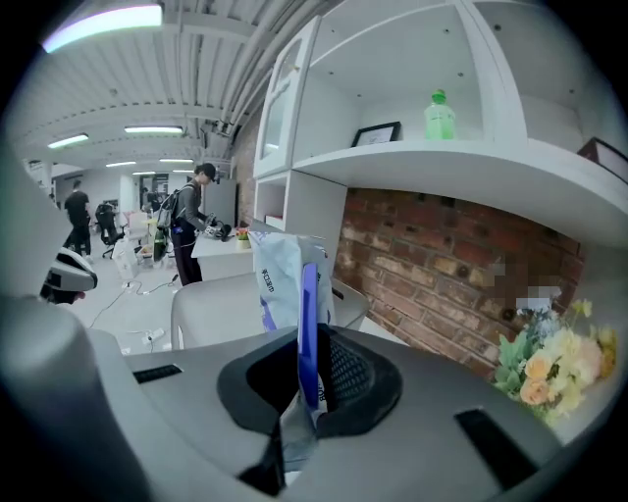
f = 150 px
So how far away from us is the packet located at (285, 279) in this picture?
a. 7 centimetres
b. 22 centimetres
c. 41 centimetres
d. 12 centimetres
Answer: d
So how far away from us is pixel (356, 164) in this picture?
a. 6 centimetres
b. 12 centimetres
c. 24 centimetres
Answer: c
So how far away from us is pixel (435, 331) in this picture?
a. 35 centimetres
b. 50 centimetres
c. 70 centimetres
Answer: a
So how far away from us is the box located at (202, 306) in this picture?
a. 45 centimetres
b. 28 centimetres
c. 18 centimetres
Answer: b
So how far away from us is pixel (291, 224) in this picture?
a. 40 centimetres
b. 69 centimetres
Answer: a
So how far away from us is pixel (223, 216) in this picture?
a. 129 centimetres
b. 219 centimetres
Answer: b
